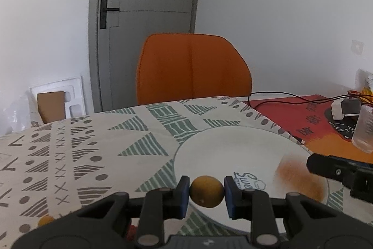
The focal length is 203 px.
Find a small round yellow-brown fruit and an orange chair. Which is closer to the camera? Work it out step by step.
Small round yellow-brown fruit: at (206, 196), depth ≈ 12.8 cm
Orange chair: at (194, 68), depth ≈ 76.7 cm
Depths: 12.8 < 76.7
Closer to the camera: small round yellow-brown fruit
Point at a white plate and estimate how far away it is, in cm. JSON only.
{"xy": [237, 147], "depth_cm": 31.9}
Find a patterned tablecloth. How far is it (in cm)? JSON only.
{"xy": [74, 147], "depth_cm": 29.2}
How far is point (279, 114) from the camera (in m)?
0.53
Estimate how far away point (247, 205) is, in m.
0.10
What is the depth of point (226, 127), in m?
0.33
